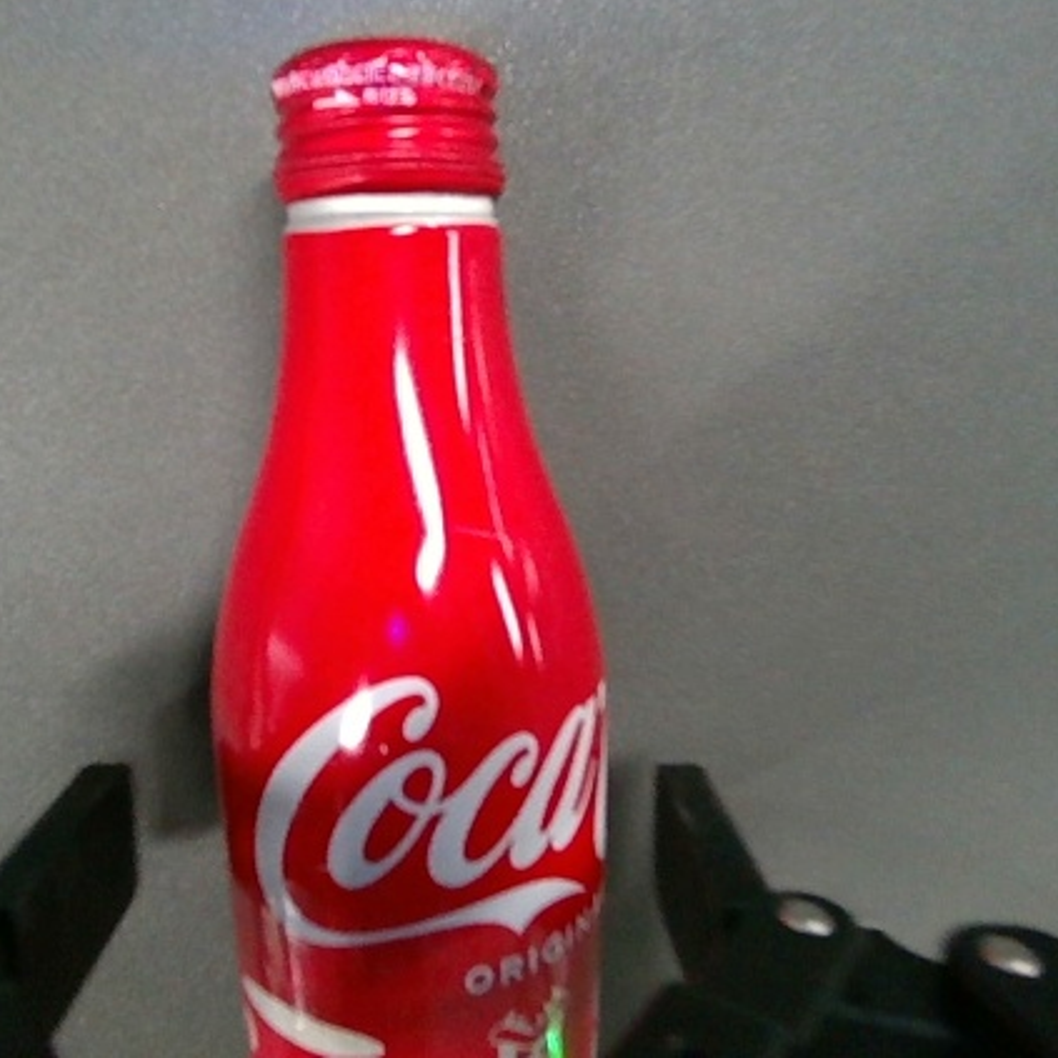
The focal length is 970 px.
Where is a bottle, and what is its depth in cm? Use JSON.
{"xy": [408, 684], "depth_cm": 10.1}
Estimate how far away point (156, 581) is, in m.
0.147
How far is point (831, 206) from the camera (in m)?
0.151
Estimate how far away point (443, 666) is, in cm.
10.1
